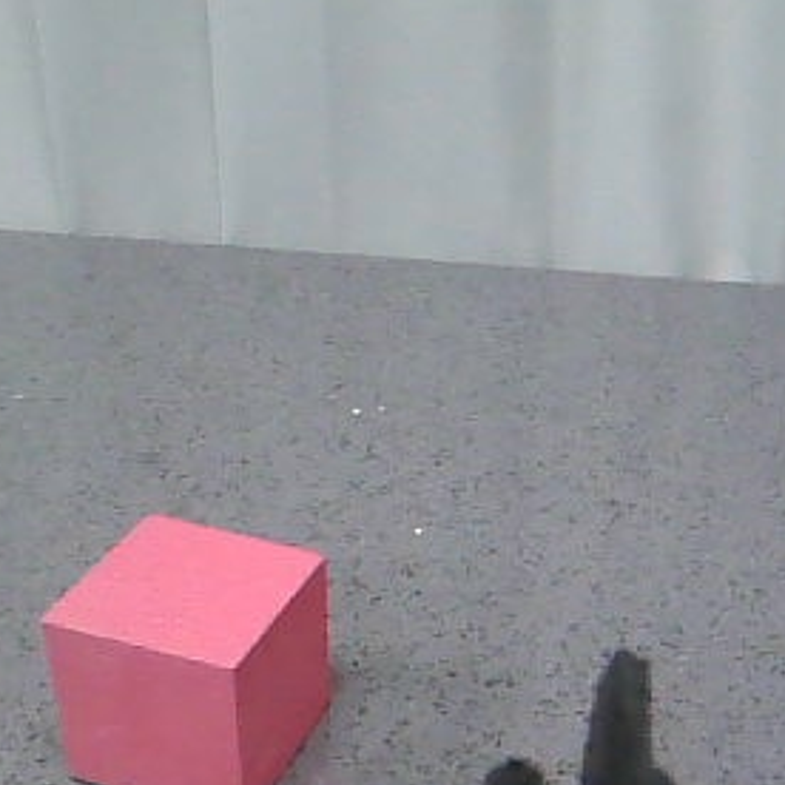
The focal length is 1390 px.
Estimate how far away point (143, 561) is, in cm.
41.8
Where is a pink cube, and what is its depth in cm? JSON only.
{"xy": [189, 669], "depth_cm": 38.6}
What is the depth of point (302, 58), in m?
0.725
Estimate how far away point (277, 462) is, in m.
0.590
